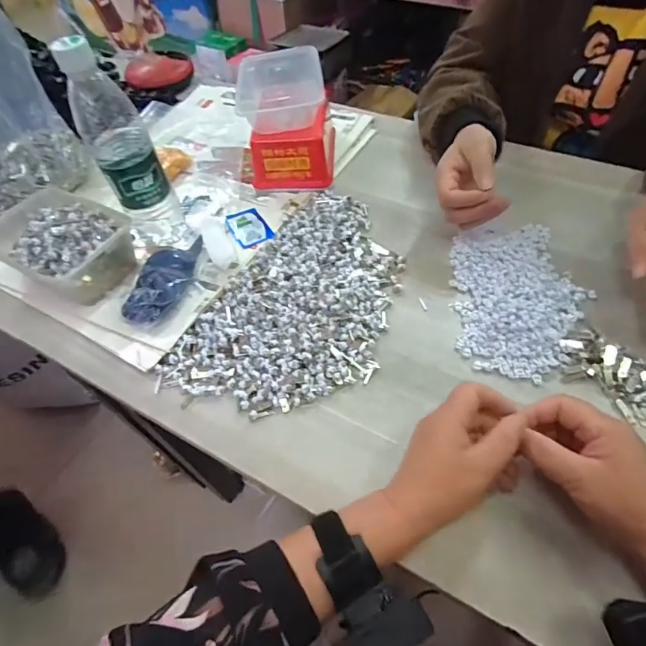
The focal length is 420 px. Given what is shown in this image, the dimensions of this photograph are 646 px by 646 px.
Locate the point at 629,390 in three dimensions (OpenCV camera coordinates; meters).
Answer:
(0.284, 0.063, 0.389)

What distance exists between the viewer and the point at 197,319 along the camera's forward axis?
1.524 feet

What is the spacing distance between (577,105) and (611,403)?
0.493 m

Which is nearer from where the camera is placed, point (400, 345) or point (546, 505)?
point (546, 505)

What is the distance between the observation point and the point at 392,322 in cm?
45.7

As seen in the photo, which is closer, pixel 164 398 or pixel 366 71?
pixel 164 398

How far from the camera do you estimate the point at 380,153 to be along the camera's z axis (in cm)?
64.1

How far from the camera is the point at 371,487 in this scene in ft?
1.167

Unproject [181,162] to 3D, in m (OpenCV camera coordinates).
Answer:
(-0.211, -0.239, 0.627)

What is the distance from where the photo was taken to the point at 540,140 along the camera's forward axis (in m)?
0.695

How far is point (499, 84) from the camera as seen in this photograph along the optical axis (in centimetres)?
67.2

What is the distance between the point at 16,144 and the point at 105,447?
0.917m

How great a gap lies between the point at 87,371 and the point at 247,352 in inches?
6.70

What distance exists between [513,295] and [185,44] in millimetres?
2372

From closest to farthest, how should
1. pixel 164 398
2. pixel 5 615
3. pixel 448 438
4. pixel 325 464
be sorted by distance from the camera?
1. pixel 448 438
2. pixel 325 464
3. pixel 164 398
4. pixel 5 615

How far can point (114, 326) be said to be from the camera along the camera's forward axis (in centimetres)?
46.7

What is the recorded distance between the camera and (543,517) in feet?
1.109

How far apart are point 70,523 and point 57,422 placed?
0.271 meters

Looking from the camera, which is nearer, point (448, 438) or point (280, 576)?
point (280, 576)

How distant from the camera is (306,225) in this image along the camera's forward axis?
1.764 ft

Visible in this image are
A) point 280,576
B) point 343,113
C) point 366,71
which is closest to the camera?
point 280,576

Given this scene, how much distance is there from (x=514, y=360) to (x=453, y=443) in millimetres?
148

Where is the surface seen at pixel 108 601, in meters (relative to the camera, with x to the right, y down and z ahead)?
(-0.569, 0.737, 1.114)
